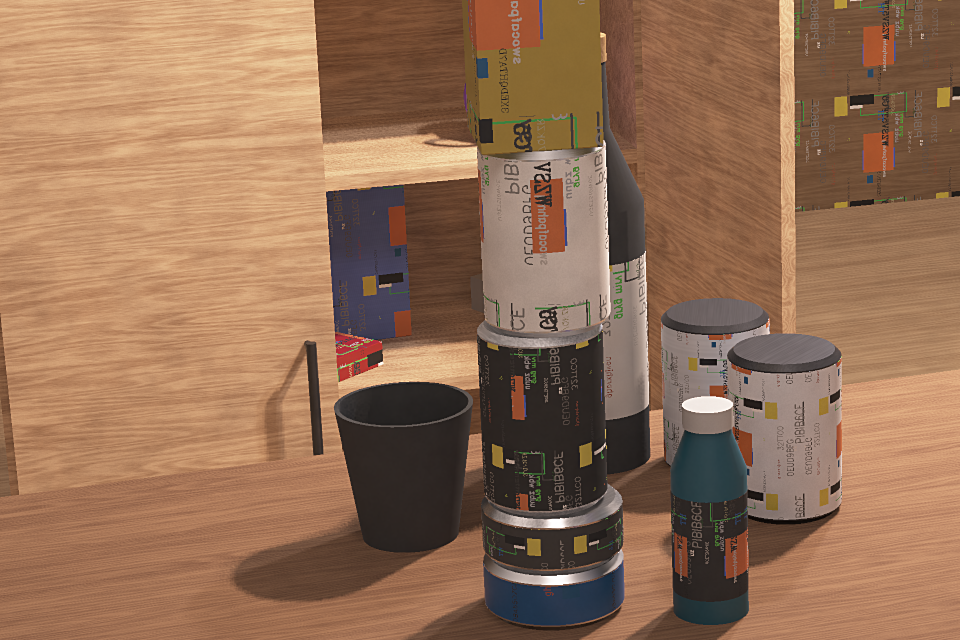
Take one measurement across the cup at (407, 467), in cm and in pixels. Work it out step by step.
Physical span ~ 7.6 cm
Edge pixels: (347, 467), (465, 467)
Span in the image = 465 - 347 = 118 px
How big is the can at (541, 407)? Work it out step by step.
Physical span ~ 10.8 cm
Edge pixels: (540, 338), (545, 515)
Span in the image = sqrt((545 - 540)**2 + (515 - 338)**2) = 177 px
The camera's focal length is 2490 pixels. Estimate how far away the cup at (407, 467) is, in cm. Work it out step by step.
Distance = focal length * physical span / span in the image = 2490 * 7.6 / 118 = 160.4 cm
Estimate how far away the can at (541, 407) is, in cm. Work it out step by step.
Distance = focal length * physical span / span in the image = 2490 * 10.8 / 177 = 151.9 cm
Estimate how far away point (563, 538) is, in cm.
145.8
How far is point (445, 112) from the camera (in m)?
2.81
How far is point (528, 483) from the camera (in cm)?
145.4
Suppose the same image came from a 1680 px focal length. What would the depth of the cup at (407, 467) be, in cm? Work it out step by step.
Distance = focal length * physical span / span in the image = 1680 * 7.6 / 118 = 108.2 cm
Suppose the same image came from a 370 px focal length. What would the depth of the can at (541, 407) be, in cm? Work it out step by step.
Distance = focal length * physical span / span in the image = 370 * 10.8 / 177 = 22.6 cm
